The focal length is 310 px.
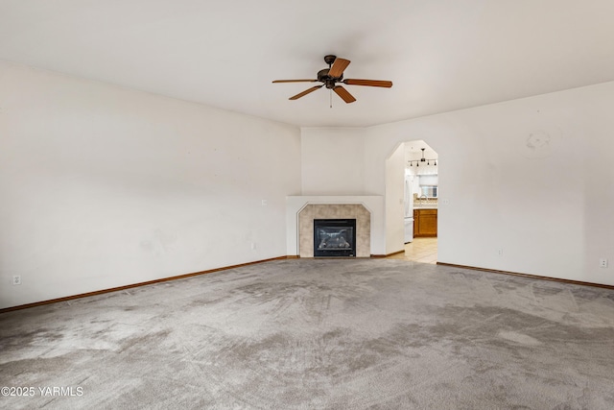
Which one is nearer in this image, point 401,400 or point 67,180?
point 401,400

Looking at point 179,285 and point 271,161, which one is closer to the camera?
point 179,285

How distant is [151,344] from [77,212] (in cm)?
217

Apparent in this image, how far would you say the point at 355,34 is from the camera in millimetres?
2691

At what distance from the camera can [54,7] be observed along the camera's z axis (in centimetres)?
233

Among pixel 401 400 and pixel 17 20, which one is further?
pixel 17 20

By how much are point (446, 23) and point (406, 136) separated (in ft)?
11.1

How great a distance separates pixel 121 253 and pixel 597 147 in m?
6.42

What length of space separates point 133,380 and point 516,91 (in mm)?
5349

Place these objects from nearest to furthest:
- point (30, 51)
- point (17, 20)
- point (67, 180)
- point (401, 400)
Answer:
point (401, 400) < point (17, 20) < point (30, 51) < point (67, 180)

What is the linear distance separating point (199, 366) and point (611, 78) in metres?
5.52

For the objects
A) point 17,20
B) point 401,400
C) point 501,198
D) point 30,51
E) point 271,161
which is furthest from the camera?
point 271,161

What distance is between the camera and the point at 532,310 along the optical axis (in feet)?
10.5

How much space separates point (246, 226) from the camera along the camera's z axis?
5445mm

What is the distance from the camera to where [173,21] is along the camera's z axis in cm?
252

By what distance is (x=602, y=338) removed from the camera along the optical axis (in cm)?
256

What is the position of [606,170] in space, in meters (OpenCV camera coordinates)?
(3.88, -0.45, 3.97)

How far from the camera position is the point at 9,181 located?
327 centimetres

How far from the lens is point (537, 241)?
448cm

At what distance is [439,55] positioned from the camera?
3115 mm

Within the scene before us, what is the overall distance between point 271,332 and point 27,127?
11.4 ft

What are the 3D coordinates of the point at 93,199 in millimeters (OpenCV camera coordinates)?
(-2662, -72, 3818)

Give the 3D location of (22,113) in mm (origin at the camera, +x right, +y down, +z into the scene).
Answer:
(-3109, -996, 3346)
